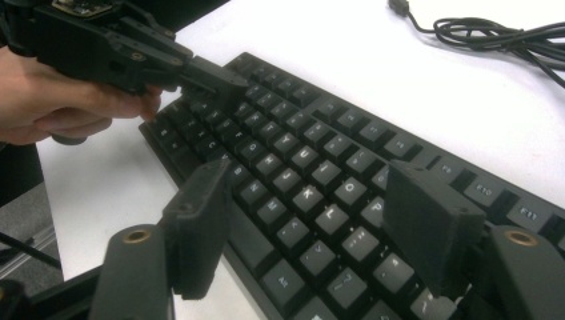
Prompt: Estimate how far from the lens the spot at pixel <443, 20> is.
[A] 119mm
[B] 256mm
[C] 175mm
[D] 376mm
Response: [B] 256mm

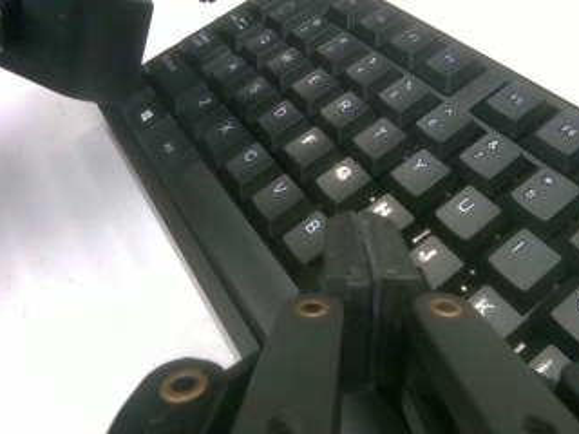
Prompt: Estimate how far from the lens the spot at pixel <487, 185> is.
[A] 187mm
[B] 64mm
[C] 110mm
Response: [C] 110mm

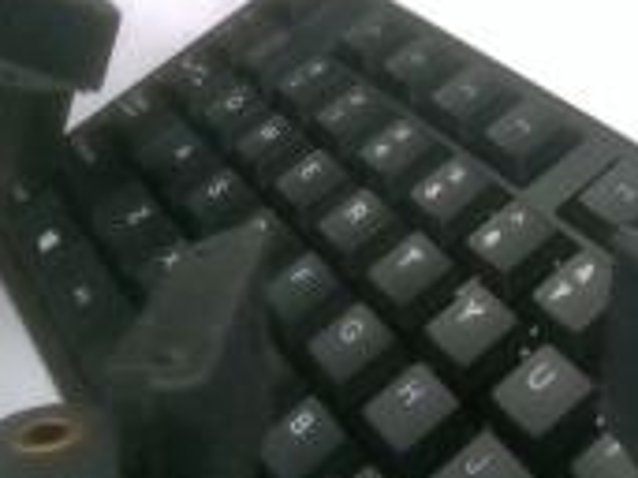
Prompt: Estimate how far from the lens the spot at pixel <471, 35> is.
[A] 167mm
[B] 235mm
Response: [B] 235mm

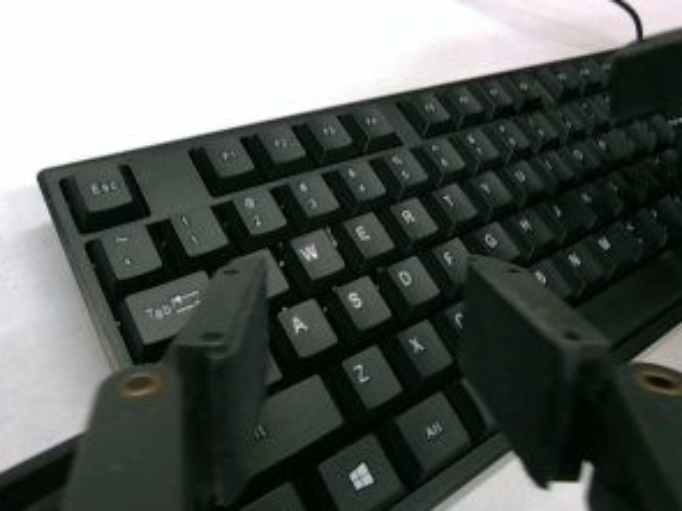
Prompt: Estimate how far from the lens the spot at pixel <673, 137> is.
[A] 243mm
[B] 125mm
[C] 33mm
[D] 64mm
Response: [A] 243mm

